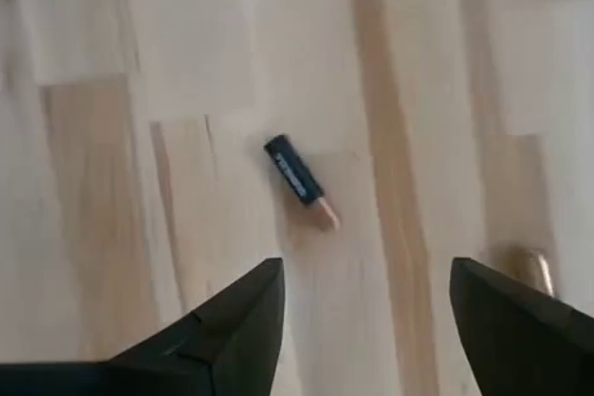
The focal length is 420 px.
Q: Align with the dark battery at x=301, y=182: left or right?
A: left
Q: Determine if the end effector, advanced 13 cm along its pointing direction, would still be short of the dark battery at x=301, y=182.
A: No.
